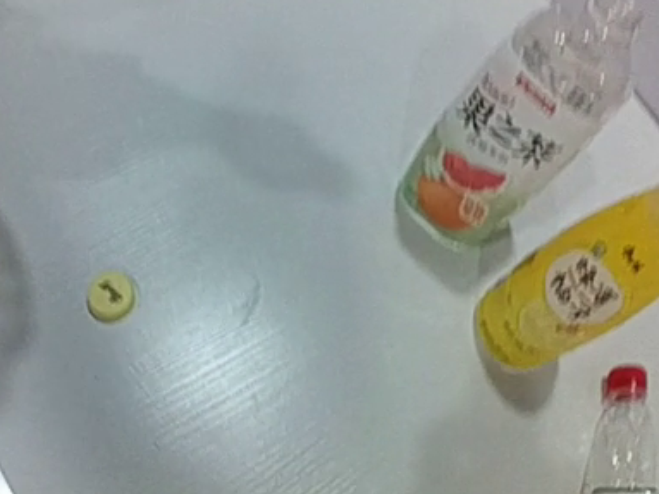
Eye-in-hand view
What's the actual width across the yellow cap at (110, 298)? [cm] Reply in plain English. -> The yellow cap at (110, 298) measures 3.2 cm across.
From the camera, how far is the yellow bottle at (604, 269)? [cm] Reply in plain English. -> The yellow bottle at (604, 269) is at a depth of 29.2 cm.
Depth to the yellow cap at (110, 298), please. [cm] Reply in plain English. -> The depth of the yellow cap at (110, 298) is 37.8 cm.
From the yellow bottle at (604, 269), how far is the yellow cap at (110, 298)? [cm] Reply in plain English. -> Measured in 3D, the distance from the yellow bottle at (604, 269) to the yellow cap at (110, 298) is 30.3 cm.
